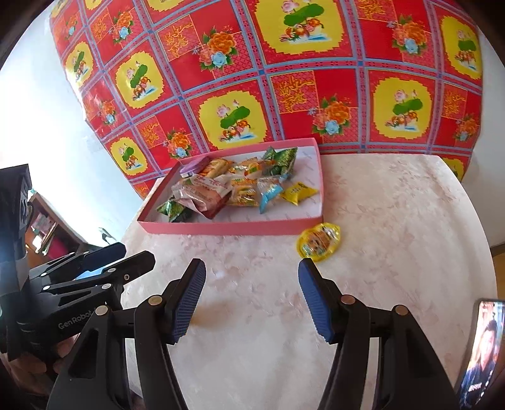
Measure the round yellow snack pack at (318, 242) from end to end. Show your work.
True span ≈ 4.9 cm
Opposite edges: (297, 252), (341, 232)
Span in pixels = √((341 - 297)² + (252 - 232)²) = 48 px
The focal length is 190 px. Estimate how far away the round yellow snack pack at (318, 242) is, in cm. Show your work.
Distance = focal length × true span / span in pixels = 190 × 4.9 / 48 = 19.4 cm
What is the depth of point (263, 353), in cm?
14.2
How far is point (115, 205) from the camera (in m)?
0.603
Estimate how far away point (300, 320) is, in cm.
15.5
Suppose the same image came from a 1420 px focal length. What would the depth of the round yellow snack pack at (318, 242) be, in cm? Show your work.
Distance = focal length × true span / span in pixels = 1420 × 4.9 / 48 = 145.0 cm
